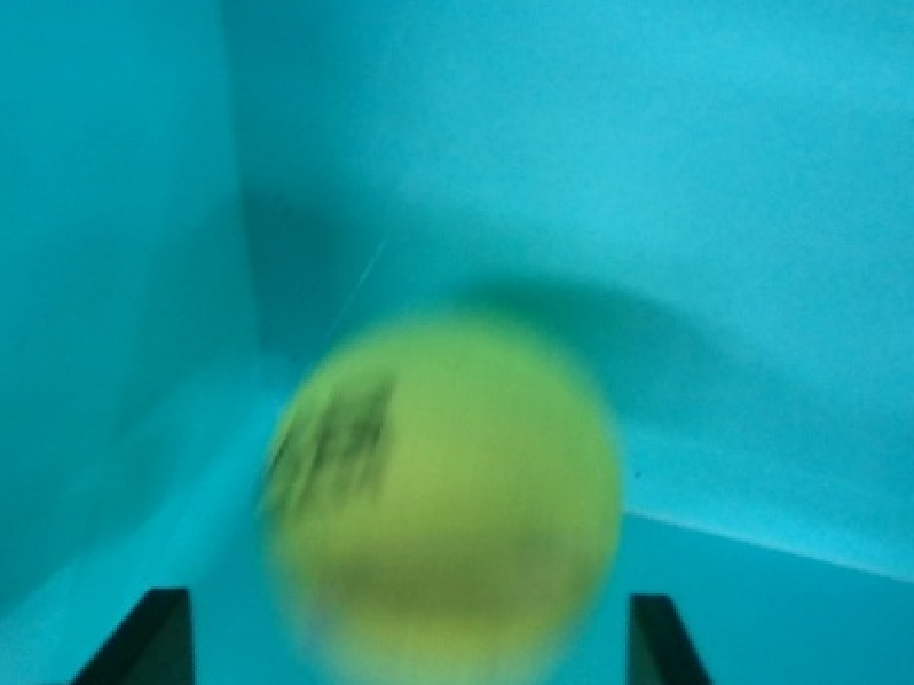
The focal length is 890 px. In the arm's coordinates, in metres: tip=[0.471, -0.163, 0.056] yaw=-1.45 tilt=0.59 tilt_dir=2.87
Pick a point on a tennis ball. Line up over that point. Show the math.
Tennis ball: pixel (450, 507)
Spot straight below the gripper: (421, 613)
Gap right in the picture ≈ 0.002 m
Gap up in the picture ≈ 0.015 m
Picture right, in the arm's axes = (cos(yaw), sin(yaw)) = (cos(-1.45), sin(-1.45)) = (0.121, -0.993)
Picture up, in the arm's axes = (-sin(yaw), cos(yaw)) = (0.993, 0.121)
Move = gap right · picture right + gap up · picture up = 0.002 · (0.121, -0.993) + 0.015 · (0.993, 0.121) = (0.015, 0.000) m
Target = tip + move = (0.471, -0.163) + (0.015, 0.000) = (0.486, -0.163) m
Length of the move = √(0.015² + 0.000²) = 0.015 m
Lined up before moving (within 0.02 m)? 0.015 < 0.02, so yes
